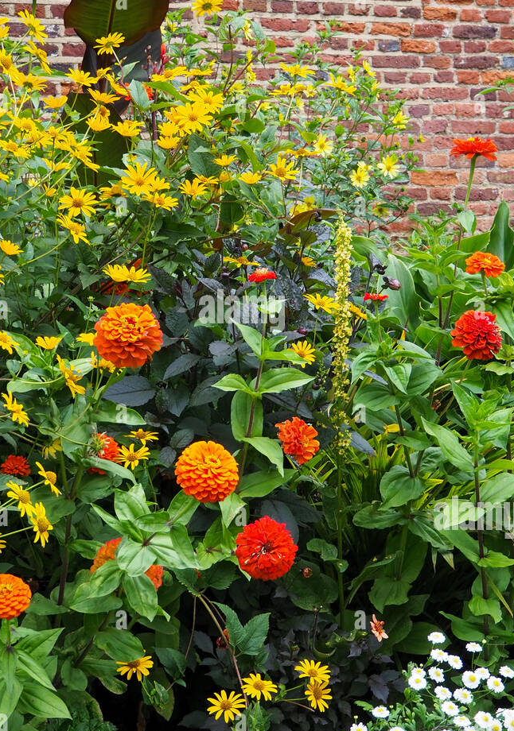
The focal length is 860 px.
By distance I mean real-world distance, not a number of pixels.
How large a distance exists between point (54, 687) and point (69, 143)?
955 mm

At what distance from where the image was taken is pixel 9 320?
1629 millimetres

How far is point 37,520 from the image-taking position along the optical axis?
1.25m

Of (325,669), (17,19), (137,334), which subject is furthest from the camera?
(17,19)

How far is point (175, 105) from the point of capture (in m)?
1.84

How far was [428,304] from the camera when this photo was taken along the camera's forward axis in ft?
7.51

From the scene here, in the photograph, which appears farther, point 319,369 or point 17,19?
point 17,19

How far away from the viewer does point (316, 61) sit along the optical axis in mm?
3476

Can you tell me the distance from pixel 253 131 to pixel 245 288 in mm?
354

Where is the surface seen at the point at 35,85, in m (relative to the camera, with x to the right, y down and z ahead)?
(-0.45, -0.57, 1.72)

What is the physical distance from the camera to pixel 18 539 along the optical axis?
5.09 ft

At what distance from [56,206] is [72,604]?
0.78 m

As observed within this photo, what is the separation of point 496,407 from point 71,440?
0.90 m

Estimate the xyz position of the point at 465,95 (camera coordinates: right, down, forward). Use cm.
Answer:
(113, -146, 465)

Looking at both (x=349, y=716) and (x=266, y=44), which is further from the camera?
(x=266, y=44)

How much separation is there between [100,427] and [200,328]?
0.85 feet

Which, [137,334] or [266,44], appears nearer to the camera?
[137,334]

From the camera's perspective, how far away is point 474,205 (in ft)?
15.5

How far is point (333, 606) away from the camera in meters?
1.72

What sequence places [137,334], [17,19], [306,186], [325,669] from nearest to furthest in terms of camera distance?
[137,334] < [325,669] < [306,186] < [17,19]

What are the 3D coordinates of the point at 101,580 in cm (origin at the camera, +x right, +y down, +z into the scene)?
(-23, 31, 126)

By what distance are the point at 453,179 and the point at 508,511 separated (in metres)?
3.35

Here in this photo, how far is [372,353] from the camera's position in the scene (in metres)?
1.63
